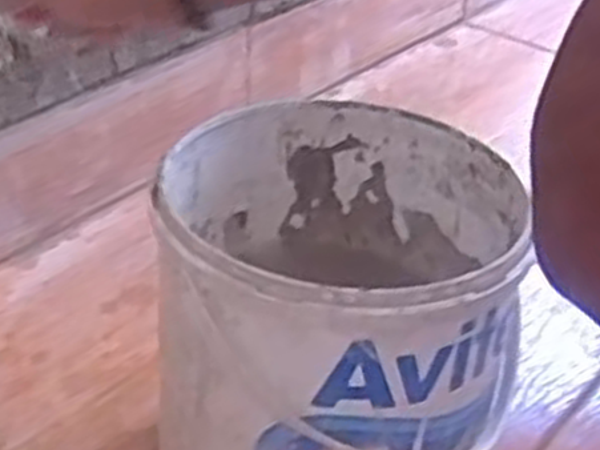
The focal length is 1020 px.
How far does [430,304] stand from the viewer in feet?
1.378

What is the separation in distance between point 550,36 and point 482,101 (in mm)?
190

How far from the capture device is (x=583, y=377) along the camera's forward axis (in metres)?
0.670

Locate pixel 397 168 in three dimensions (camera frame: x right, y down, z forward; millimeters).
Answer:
(54, -31, 569)

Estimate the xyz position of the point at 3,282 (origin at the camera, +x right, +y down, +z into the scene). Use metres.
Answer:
(-0.207, 0.040, 0.703)

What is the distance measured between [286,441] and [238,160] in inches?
6.33

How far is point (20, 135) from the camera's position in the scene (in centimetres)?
69.4

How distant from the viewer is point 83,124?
2.417ft

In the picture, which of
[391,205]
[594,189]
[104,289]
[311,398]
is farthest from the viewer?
[104,289]

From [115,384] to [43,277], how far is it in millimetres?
121

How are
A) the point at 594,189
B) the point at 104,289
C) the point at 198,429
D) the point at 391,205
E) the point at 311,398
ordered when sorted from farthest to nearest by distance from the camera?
the point at 104,289
the point at 391,205
the point at 198,429
the point at 311,398
the point at 594,189

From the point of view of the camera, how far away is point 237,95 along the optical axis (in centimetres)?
87.0

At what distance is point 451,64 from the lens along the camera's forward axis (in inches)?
41.86

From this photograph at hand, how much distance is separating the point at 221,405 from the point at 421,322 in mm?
108

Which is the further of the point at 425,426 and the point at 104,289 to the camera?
the point at 104,289

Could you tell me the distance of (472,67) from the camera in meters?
1.060

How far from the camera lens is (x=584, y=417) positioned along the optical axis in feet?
2.117

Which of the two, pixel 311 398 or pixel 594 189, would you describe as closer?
pixel 594 189

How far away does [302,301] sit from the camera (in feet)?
1.365

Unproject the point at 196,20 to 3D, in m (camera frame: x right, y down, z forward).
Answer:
(-0.049, -0.096, 0.478)

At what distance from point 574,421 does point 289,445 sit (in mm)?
252

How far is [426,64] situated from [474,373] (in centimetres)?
63.1

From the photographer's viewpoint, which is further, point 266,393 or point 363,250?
point 363,250
